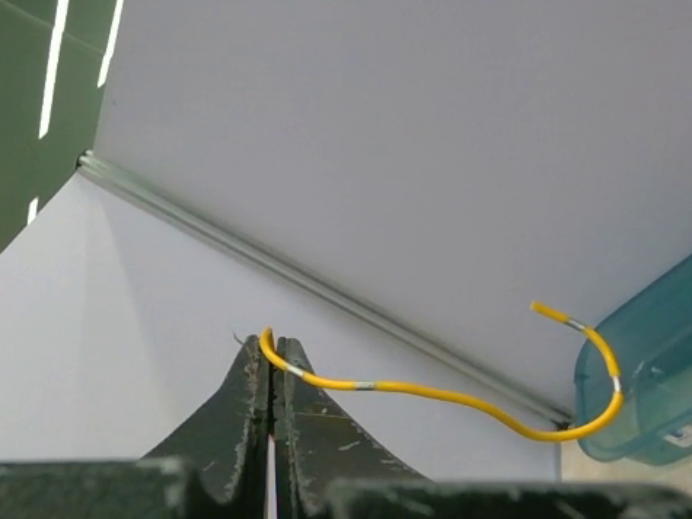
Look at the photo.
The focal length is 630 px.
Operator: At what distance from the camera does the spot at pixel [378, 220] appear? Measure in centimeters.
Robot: Approx. 98.7 centimeters.
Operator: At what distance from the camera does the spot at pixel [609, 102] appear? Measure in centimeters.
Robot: Approx. 80.0 centimeters.
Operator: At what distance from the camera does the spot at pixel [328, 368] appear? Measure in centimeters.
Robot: Approx. 100.5 centimeters.
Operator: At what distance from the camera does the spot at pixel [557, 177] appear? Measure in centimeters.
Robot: Approx. 88.0 centimeters.
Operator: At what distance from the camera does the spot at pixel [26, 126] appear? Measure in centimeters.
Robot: Approx. 220.3 centimeters.
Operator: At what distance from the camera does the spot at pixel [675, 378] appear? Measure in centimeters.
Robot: Approx. 94.1 centimeters.
